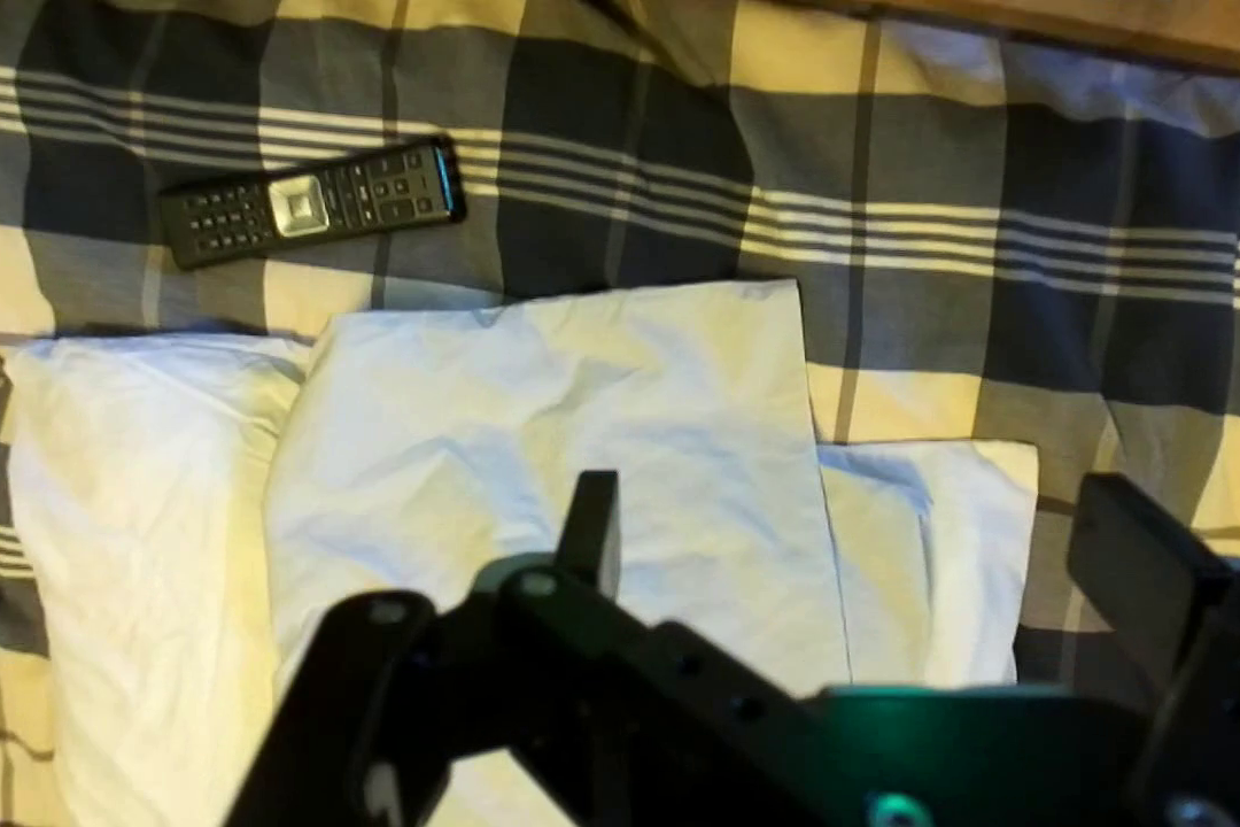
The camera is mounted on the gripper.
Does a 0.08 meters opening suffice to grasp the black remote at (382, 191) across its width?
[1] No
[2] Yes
2

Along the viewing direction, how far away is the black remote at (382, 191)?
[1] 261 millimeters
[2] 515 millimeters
2

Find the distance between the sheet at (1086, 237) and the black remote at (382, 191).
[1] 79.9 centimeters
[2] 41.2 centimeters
2

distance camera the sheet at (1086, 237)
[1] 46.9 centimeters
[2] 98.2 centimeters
1

